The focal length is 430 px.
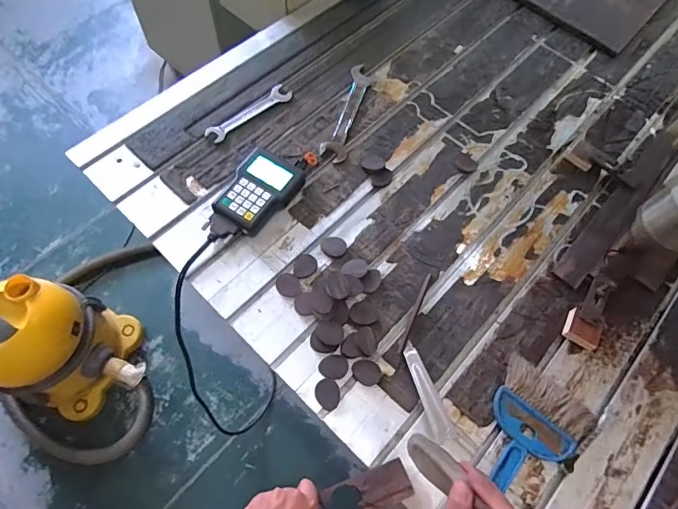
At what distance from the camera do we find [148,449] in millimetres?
1253

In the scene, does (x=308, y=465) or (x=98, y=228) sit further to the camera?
(x=98, y=228)

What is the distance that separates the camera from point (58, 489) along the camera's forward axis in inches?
47.48

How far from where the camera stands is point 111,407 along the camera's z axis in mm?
1315

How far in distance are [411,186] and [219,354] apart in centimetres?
90.6

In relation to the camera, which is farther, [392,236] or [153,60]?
[153,60]

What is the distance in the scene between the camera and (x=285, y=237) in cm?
73.5

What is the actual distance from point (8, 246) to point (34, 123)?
575 mm

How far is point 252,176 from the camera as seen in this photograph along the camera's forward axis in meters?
0.738

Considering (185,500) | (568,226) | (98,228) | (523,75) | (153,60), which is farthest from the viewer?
(153,60)

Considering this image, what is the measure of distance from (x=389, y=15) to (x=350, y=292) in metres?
0.687

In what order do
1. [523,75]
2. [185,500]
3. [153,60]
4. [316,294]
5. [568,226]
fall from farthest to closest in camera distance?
1. [153,60]
2. [185,500]
3. [523,75]
4. [568,226]
5. [316,294]

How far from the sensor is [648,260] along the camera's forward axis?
0.729 m

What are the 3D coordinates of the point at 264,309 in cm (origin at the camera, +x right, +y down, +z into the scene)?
(-11.8, 8.8, 68.0)

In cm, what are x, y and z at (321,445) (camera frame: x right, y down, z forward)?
(-5.1, 56.1, 125.0)

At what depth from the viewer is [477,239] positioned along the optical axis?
0.756 m

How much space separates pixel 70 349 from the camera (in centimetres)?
109.8

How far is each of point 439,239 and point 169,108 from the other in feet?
1.906

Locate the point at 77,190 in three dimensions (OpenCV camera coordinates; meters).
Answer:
(-0.980, -0.241, 1.599)

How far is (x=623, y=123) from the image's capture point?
88.6 centimetres

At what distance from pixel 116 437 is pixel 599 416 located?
1267mm

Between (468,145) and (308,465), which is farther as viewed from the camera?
(308,465)

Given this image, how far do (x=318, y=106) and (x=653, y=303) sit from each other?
2.310ft
